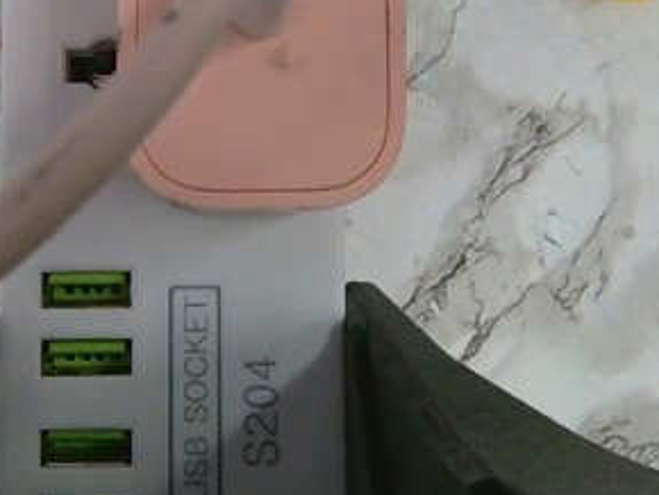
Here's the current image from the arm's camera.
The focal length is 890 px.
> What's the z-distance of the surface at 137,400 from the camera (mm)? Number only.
122
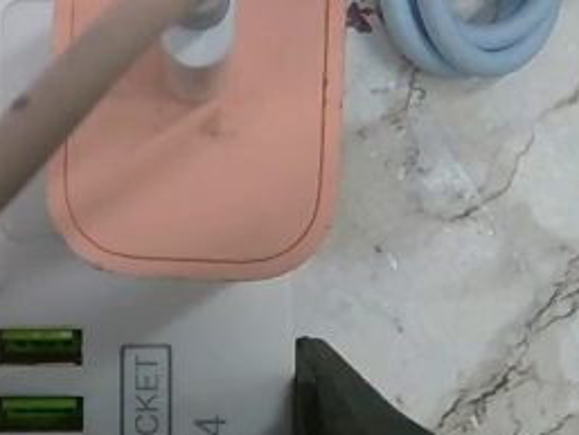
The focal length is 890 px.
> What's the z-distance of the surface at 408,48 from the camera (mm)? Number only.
237
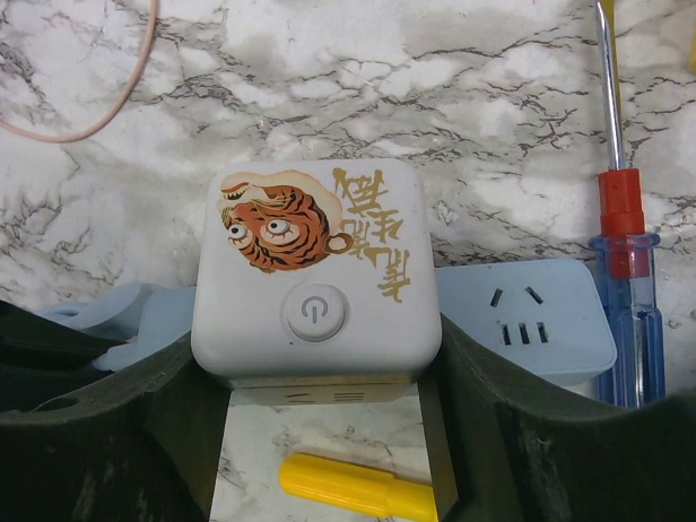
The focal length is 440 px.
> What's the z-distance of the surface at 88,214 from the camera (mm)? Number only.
253
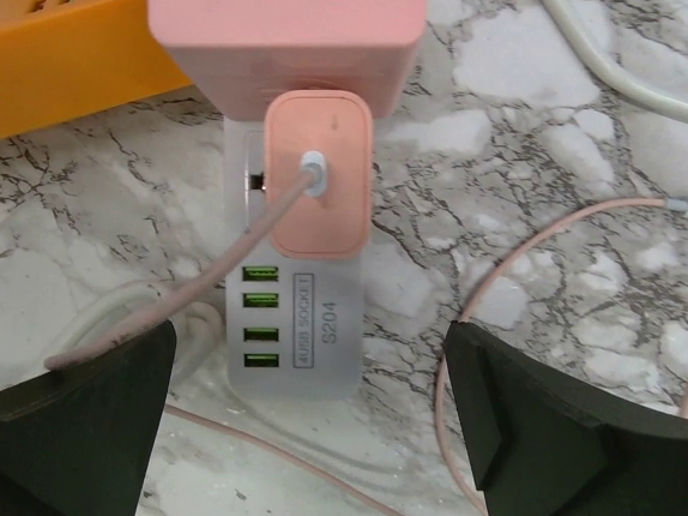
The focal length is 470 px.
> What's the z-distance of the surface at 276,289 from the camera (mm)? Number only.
165
